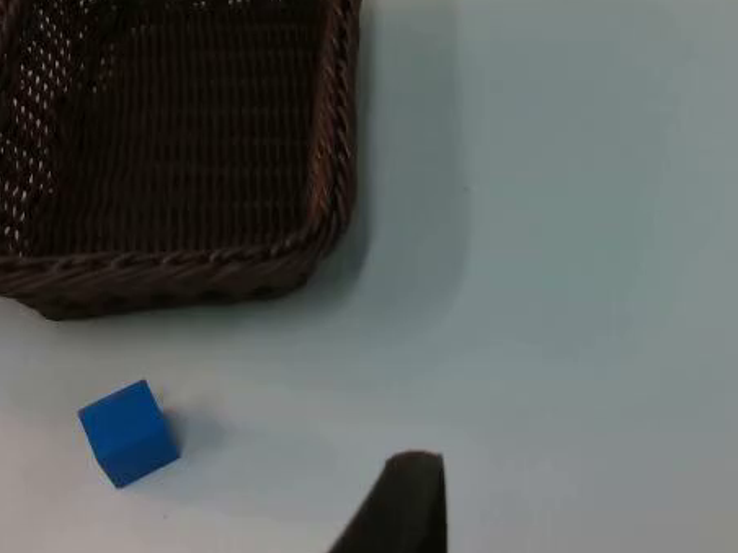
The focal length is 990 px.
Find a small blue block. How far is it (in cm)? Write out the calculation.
Pixel: (124, 423)
Edges: (108, 395), (148, 474)
Size in pixels = √((148 - 108)² + (474 - 395)²) = 89 px
Physical size ≈ 3.8 cm
Distance = focal length × physical size / size in pixels = 990 × 3.8 / 89 = 42.3 cm
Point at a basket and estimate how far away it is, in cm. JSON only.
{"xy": [160, 72], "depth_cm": 59.1}
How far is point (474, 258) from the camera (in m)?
0.501
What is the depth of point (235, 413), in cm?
44.6
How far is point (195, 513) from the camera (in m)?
0.416
